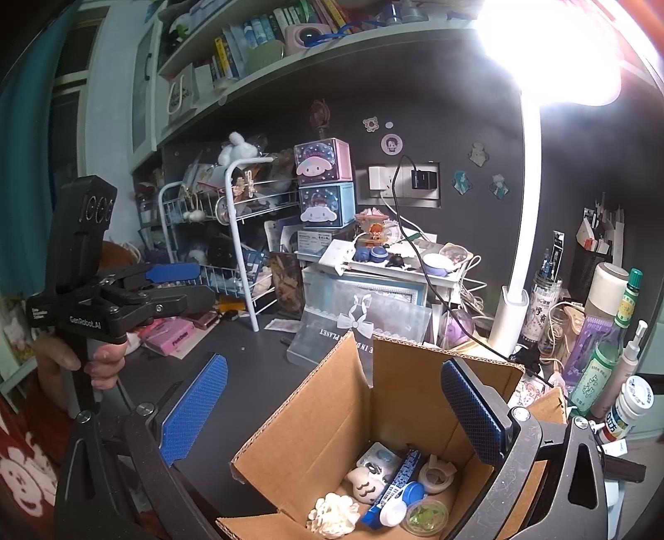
Question: What distance separates the blue tube seen at (396,484) from the camera? A rough figure will do.
Answer: Roughly 199 mm from the viewpoint.

Question: Camera-wise, the point at (350,305) or the open cardboard box seen at (332,416), which is closer?
Answer: The open cardboard box seen at (332,416), I think.

Question: What's the as-the-crow-flies distance from the open cardboard box seen at (332,416) to the tape roll seen at (436,478)? A rough figure will do.
Answer: I'd say 158 mm.

Question: Which of the point at (425,153) or the tape roll seen at (436,478) is the shorter distance from the camera?
Answer: The tape roll seen at (436,478) sits closer.

